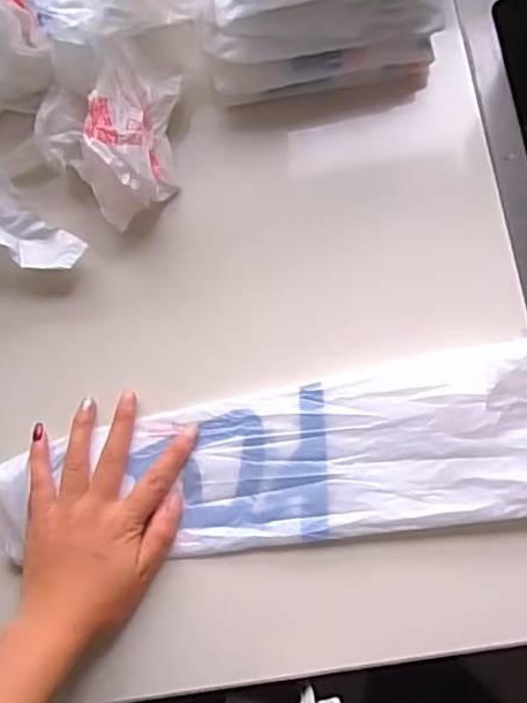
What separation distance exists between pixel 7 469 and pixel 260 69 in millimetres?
341

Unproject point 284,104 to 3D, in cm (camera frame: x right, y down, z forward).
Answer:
(1.5, -19.1, 55.2)

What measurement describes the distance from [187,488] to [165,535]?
1.44 inches

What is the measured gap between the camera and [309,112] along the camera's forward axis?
55.9cm

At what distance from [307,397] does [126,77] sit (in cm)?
26.3

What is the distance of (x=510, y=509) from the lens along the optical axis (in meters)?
0.459

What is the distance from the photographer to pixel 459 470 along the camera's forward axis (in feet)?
1.520

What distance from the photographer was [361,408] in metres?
0.472

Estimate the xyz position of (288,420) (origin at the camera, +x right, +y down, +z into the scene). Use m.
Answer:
(0.017, 0.049, 0.479)

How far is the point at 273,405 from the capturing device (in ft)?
1.582

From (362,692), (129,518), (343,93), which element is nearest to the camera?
(129,518)

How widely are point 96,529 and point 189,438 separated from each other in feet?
0.296

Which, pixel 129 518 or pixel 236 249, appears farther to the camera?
pixel 236 249

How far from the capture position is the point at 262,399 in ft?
1.593

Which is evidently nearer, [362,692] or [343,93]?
[343,93]

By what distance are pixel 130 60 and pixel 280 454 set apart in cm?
30.1

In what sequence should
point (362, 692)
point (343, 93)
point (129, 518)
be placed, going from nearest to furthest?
point (129, 518) → point (343, 93) → point (362, 692)

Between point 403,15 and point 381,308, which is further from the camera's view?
point 381,308

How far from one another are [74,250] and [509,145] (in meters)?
0.331

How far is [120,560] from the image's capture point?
0.447 m

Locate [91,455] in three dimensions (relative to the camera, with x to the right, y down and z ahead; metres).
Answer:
(-0.124, 0.076, 0.483)

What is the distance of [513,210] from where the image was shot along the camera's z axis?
521 millimetres

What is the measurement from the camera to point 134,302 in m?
0.541
